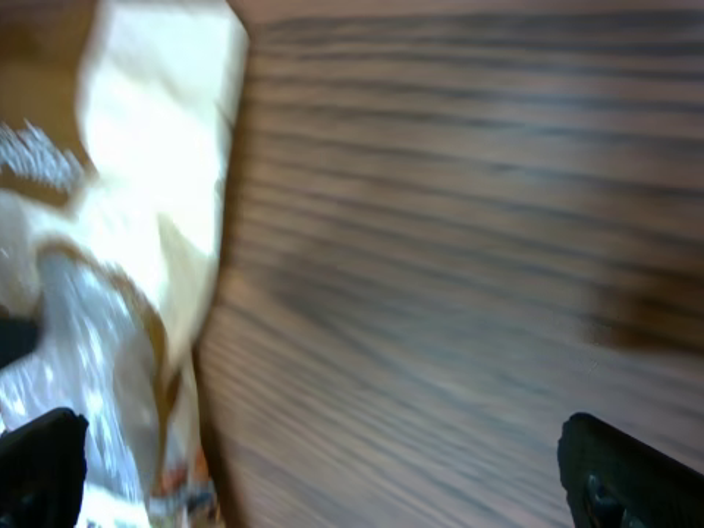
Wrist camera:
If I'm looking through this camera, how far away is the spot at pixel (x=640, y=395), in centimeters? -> Its depth is about 11.1 centimeters.
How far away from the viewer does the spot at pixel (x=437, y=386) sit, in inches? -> Close to 5.3 inches.
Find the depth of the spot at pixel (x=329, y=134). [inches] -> Close to 5.0 inches.
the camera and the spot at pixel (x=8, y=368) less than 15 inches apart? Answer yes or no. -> Yes.
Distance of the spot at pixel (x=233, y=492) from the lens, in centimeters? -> Close to 19.7 centimeters.
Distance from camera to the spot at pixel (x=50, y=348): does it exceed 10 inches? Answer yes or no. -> No.
